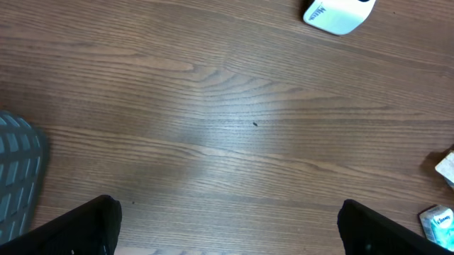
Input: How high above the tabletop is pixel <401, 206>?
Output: about 0.0 centimetres
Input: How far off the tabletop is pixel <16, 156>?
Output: about 7.8 centimetres
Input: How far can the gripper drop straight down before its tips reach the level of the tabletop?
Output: about 26.4 centimetres
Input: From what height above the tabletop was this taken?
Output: about 35.8 centimetres
